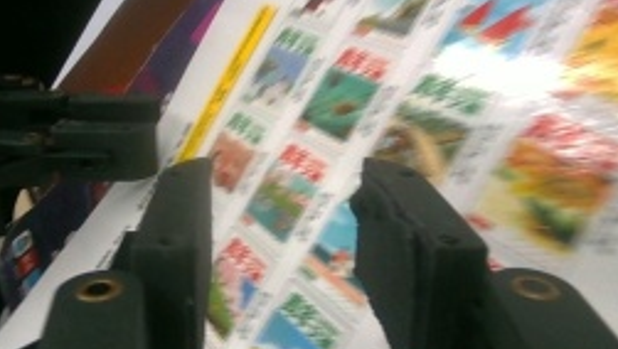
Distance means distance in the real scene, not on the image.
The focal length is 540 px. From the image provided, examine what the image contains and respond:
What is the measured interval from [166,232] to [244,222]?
0.115 meters

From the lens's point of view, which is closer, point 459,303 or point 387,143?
point 459,303

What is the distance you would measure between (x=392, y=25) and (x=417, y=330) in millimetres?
130

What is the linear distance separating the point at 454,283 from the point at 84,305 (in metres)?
0.049

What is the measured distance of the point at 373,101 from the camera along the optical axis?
181 mm

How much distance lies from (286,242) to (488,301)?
10.9 centimetres

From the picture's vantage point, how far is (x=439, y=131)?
168 mm

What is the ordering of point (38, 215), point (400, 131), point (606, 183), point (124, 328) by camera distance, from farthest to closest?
point (38, 215)
point (400, 131)
point (606, 183)
point (124, 328)

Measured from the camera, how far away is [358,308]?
0.523ft

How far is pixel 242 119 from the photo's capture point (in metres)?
0.207

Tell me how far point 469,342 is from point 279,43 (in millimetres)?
154

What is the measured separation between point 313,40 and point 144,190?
0.097m

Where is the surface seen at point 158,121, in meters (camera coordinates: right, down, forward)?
(-0.067, -0.024, 0.233)

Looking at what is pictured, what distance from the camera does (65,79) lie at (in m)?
0.395

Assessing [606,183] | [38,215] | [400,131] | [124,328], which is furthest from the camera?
[38,215]

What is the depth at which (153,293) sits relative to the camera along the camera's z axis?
2.82 inches

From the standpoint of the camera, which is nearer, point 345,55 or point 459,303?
point 459,303

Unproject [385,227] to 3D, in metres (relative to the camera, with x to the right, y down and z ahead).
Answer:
(0.012, 0.009, 0.090)

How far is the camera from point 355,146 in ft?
0.587

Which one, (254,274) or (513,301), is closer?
(513,301)

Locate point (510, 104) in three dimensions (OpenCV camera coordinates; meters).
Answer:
(0.057, -0.020, 0.162)

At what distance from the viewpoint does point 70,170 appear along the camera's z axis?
0.658 feet

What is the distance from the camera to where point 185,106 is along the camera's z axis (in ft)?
0.751
